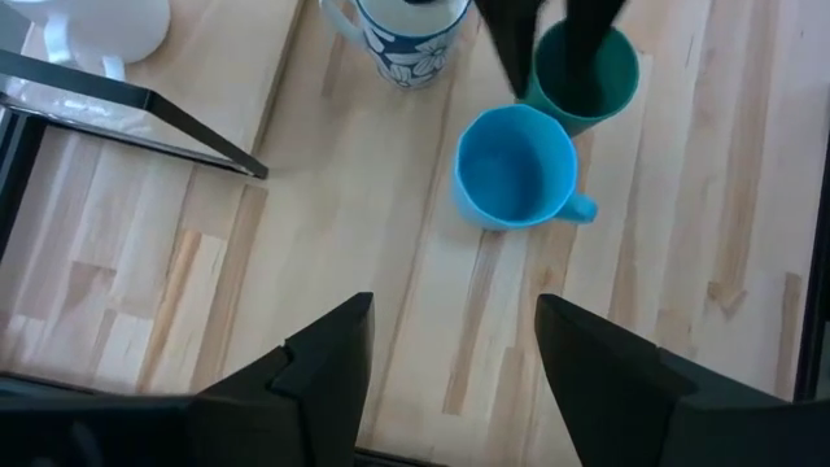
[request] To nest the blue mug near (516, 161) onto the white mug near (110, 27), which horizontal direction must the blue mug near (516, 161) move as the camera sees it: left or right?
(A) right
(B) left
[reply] (B)
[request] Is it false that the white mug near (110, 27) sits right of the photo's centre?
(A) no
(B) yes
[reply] (B)
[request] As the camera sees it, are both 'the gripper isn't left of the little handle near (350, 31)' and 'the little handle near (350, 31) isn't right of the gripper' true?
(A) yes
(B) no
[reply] (A)
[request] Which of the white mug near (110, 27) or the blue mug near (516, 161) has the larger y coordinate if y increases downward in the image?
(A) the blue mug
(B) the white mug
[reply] (A)
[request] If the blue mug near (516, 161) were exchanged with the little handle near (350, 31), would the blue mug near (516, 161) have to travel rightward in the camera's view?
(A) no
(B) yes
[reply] (A)
